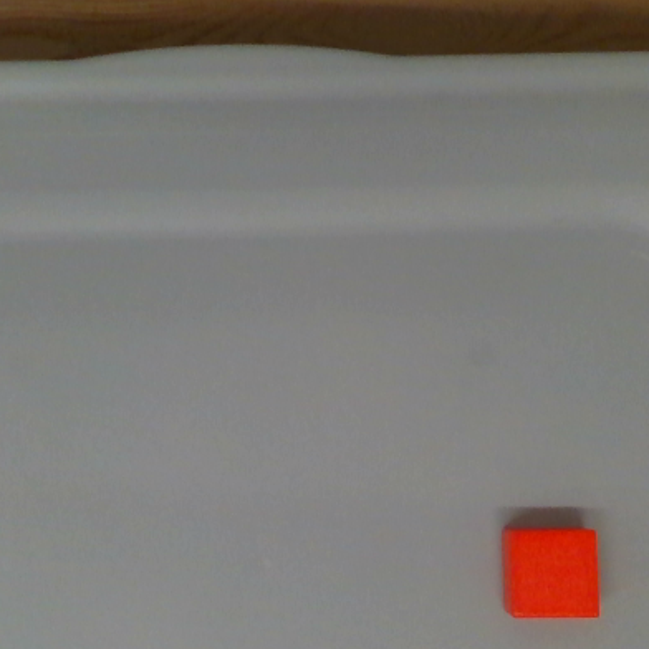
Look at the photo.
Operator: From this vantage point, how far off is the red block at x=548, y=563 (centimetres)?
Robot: That's 51.7 cm.
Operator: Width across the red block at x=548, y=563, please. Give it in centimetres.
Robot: It measures about 4.8 cm.
